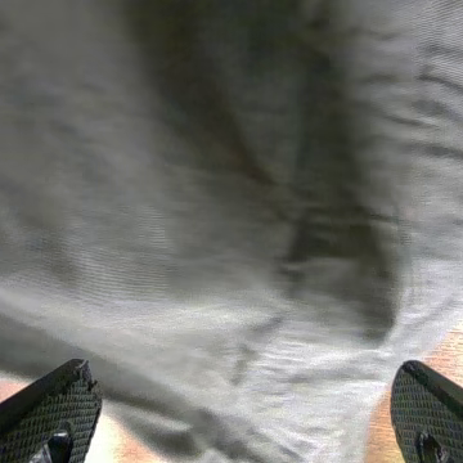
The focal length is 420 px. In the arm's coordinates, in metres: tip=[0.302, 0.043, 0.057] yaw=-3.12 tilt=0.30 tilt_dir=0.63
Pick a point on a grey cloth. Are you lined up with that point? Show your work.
Grey cloth: pixel (199, 193)
Where the gripper would land: (288, 234)
Offset right in the picture ≈ -0.031 m
Offset up in the picture ≈ 0.012 m
Picture right, in the arm's axes = (cos(yaw), sin(yaw)) = (cos(-3.12), sin(-3.12)) = (-1.000, -0.022)
Picture up, in the arm's axes = (-sin(yaw), cos(yaw)) = (0.022, -1.000)
Move = offset right × picture right + offset up × picture up = -0.031 × (-1.000, -0.022) + 0.012 × (0.022, -1.000) = (0.031, -0.011) m
Goal = tip + move = (0.302, 0.043) + (0.031, -0.011) = (0.333, 0.032) m
Length of the move = √(0.031² + (-0.011)²) = 0.033 m
Lined up (within 0.02 m)? 0.033 ≥ 0.02, so no
